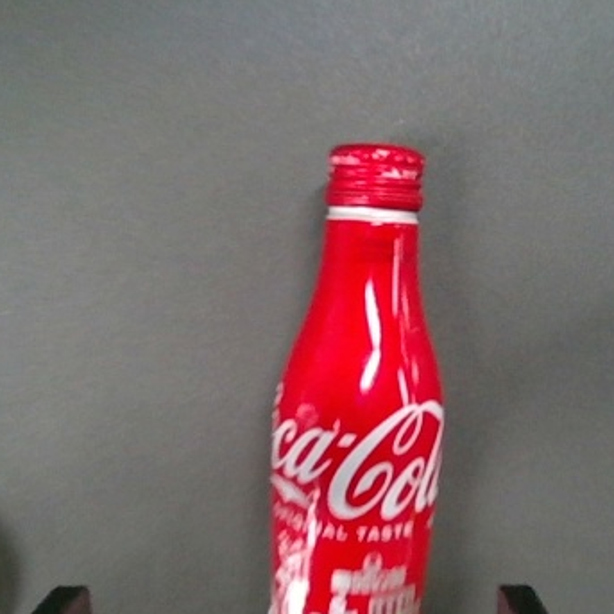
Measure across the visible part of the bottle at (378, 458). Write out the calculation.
Physical size ~ 4.8 cm
Endpoints: (271, 453), (441, 461)
Size in the image = sqrt((441 - 271)**2 + (461 - 453)**2) = 170 px
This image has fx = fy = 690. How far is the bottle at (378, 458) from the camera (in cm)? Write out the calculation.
Distance from the camera = focal length * physical size / size in the image = 690 * 4.8 / 170 = 19.5 cm
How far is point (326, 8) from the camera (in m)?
0.21
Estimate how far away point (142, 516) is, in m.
0.24
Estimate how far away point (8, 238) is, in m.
0.22
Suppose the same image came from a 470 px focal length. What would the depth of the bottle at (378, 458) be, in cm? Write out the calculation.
Distance from the camera = focal length * physical size / size in the image = 470 * 4.8 / 170 = 13.3 cm
